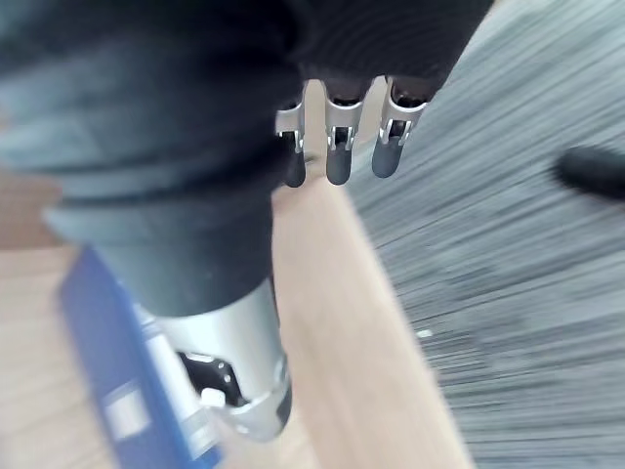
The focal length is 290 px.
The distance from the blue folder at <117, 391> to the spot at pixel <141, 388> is 0.071 m.
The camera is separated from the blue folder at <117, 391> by 0.401 m.
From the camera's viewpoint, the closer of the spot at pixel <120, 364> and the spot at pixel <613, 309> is the spot at pixel <120, 364>.
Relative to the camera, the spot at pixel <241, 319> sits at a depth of 0.071 m.
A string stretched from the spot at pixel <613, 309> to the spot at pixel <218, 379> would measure 0.636 m.
